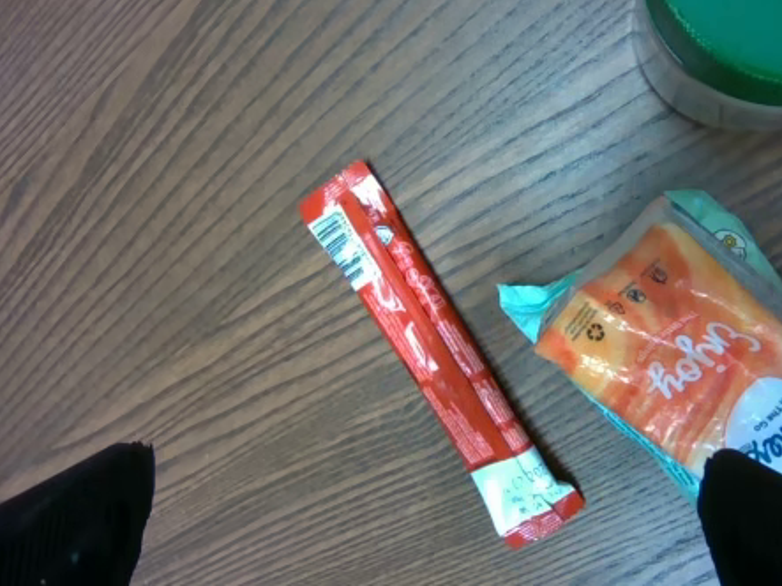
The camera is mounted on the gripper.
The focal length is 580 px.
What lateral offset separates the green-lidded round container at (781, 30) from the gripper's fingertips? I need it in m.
right 0.065 meters
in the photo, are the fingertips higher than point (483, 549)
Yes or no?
yes
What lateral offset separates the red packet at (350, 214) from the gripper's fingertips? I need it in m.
left 0.031 meters
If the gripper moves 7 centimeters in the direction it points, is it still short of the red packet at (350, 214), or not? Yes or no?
yes
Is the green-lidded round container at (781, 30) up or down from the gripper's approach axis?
up
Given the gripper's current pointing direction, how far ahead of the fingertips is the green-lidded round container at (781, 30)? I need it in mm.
43 millimeters
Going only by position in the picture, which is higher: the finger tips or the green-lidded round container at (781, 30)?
the green-lidded round container at (781, 30)
